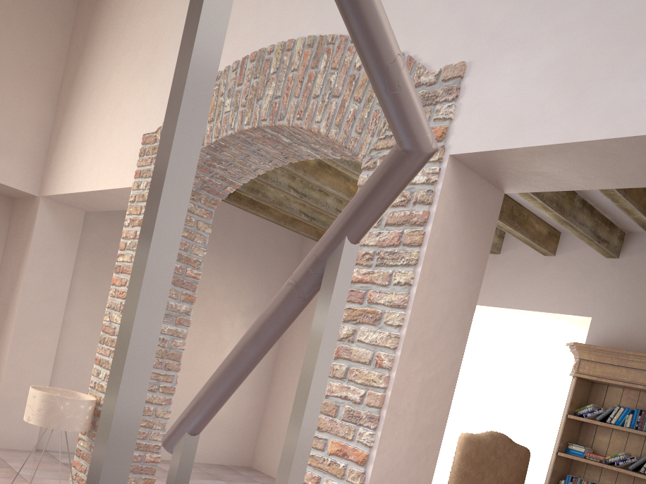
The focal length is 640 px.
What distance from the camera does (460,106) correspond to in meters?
2.53

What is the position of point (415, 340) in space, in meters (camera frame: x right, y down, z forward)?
(0.35, 0.36, 2.41)

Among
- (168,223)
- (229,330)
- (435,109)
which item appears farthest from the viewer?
(229,330)

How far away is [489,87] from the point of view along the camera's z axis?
2458 millimetres

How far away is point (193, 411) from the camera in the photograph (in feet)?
3.67

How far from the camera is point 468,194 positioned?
2584 mm

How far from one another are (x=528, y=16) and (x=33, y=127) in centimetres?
475

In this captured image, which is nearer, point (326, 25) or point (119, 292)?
point (326, 25)

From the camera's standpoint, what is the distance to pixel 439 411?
2521 millimetres

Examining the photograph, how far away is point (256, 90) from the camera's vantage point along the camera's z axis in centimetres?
364

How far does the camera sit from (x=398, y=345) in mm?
2380

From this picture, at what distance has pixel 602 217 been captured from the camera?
185 inches

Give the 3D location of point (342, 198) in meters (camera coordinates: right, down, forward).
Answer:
(0.16, -0.32, 5.31)

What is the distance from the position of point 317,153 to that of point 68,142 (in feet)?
9.42

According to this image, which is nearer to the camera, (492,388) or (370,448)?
(370,448)

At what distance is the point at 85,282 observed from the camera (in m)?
6.20

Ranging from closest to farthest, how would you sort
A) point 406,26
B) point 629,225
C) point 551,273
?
point 406,26 < point 629,225 < point 551,273

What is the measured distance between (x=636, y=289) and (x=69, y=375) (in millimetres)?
4991

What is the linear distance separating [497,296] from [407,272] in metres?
3.39

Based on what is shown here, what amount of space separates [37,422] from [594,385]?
3855mm

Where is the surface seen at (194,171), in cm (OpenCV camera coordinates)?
(-13, -7, 69)

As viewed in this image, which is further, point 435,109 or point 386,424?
point 435,109

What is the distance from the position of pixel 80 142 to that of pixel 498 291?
11.8ft
